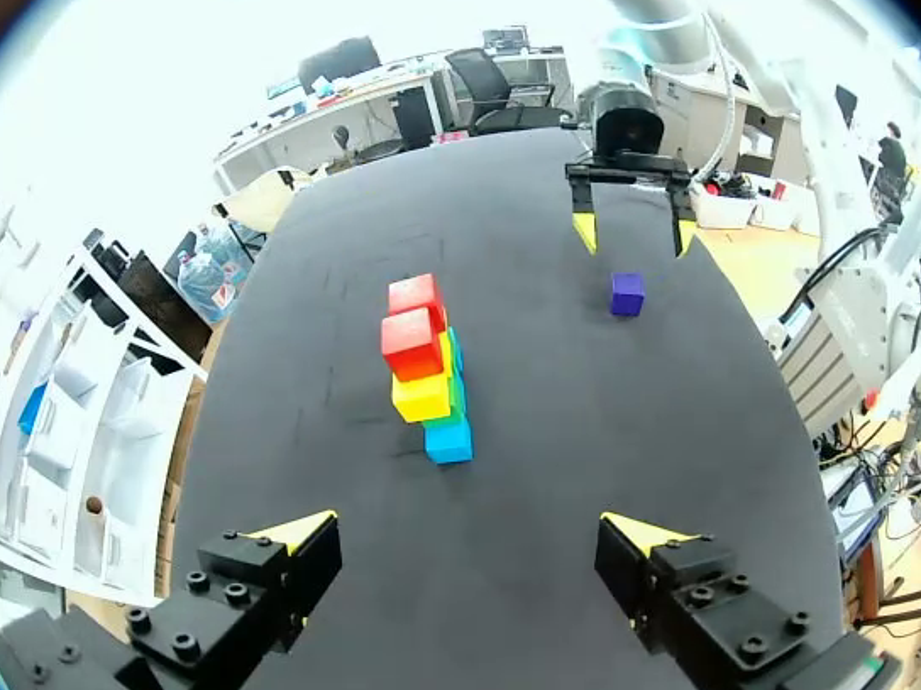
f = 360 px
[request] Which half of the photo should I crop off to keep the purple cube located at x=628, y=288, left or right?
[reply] Left
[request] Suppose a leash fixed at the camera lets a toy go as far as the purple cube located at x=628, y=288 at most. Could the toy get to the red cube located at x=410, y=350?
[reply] Yes
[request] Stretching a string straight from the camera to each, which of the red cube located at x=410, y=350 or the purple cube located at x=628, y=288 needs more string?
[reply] The purple cube
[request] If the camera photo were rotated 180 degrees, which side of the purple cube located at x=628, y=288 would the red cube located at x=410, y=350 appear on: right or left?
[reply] Right
